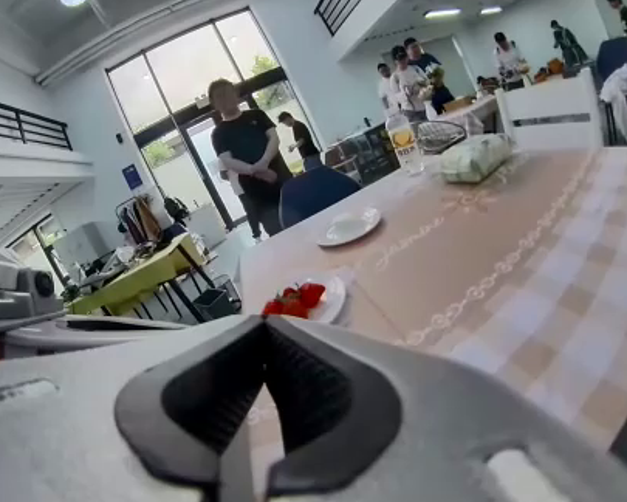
What is the depth value of the plate at x=330, y=302? Measure in centimetres. 31 cm
how far away is the point at x=186, y=61 from the camera in this shot
Measure in centimetres. 308 cm
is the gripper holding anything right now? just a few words no, it looks empty
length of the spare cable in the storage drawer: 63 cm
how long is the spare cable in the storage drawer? the spare cable is 63 cm long.
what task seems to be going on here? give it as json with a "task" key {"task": "handling items on a table with a gripper"}
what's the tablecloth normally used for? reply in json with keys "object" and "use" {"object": "tablecloth", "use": "covering and protecting a table"}
What distance separates the plate at x=330, y=302 from the point at x=138, y=10? Measure in centimetres. 538 cm
